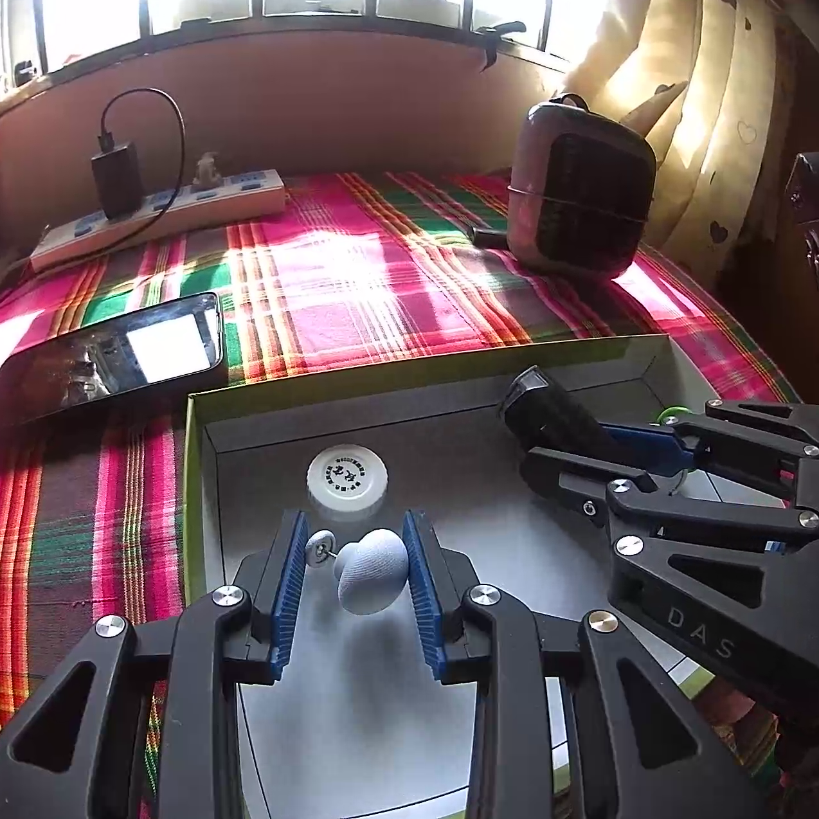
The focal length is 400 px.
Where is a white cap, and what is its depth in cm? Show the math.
Pixel: (347, 477)
Edge pixels: (306, 479), (386, 487)
Span in the image = sqrt((386 - 306)**2 + (487 - 479)**2) = 80 px
Real span ~ 2.6 cm
Depth = focal length * real span / span in the image = 400 * 2.6 / 80 = 13.0 cm
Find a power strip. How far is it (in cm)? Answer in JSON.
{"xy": [254, 193], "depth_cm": 30.1}
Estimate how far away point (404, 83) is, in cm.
36.9
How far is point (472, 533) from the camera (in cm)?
13.7
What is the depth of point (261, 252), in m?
0.269
